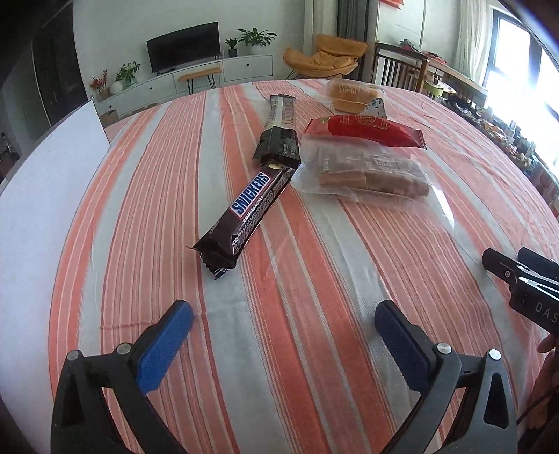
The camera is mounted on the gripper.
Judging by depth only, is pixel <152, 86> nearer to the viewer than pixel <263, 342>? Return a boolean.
False
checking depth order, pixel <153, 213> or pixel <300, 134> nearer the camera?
Pixel <153, 213>.
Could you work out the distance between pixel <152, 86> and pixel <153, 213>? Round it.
Approximately 108 inches.
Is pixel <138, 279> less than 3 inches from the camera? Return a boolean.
False
